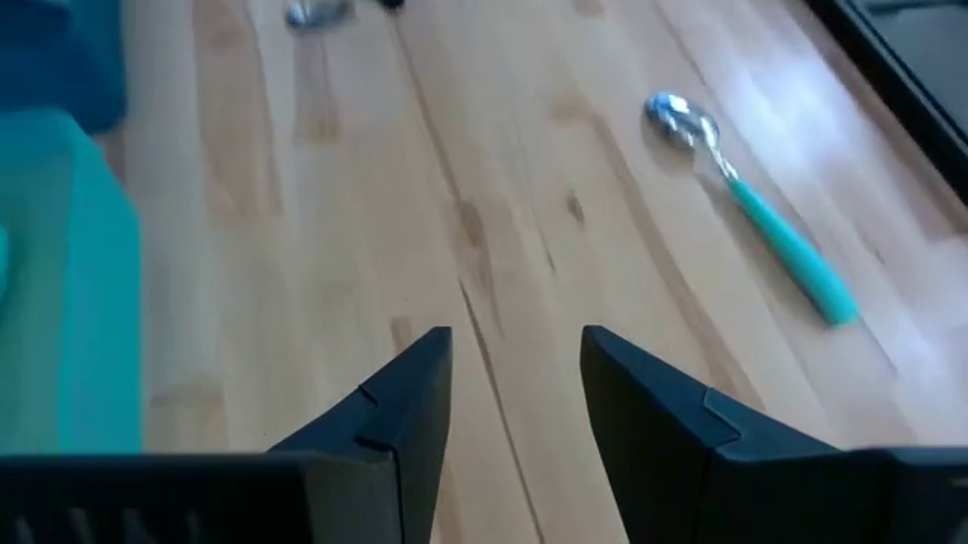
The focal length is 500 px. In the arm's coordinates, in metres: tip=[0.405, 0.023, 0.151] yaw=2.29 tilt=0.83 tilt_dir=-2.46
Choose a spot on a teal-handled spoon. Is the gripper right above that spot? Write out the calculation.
Teal-handled spoon: at (684, 123)
Spot straight below the gripper: (490, 449)
Error right in the picture: about 0.132 m
Error up in the picture: about 0.211 m
Picture right, in the arm's axes = (cos(yaw), sin(yaw)) = (cos(2.29), sin(2.29)) = (-0.659, 0.752)
Picture up, in the arm's axes = (-sin(yaw), cos(yaw)) = (-0.752, -0.659)
Move = error right * picture right + error up * picture up = 0.132 * (-0.659, 0.752) + 0.211 * (-0.752, -0.659) = (-0.246, -0.040) m
Target = tip + move = (0.405, 0.023) + (-0.246, -0.040) = (0.159, -0.017) m
Distance to move = sqrt((-0.246)^2 + (-0.040)^2) = 0.249 m
Lined up (within 0.02 m)? 0.249 >= 0.02, so no
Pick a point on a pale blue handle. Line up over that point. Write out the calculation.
Pale blue handle: at (822, 284)
Spot straight below the gripper: (490, 449)
Error right in the picture: about 0.196 m
Error up in the picture: about 0.094 m
Picture right, in the arm's axes = (cos(yaw), sin(yaw)) = (cos(2.29), sin(2.29)) = (-0.659, 0.752)
Picture up, in the arm's axes = (-sin(yaw), cos(yaw)) = (-0.752, -0.659)
Move = error right * picture right + error up * picture up = 0.196 * (-0.659, 0.752) + 0.094 * (-0.752, -0.659) = (-0.200, 0.085) m
Target = tip + move = (0.405, 0.023) + (-0.200, 0.085) = (0.205, 0.108) m
Distance to move = sqrt((-0.200)^2 + 0.085^2) = 0.217 m
Lined up to begin with (within 0.02 m)? 0.217 >= 0.02, so no
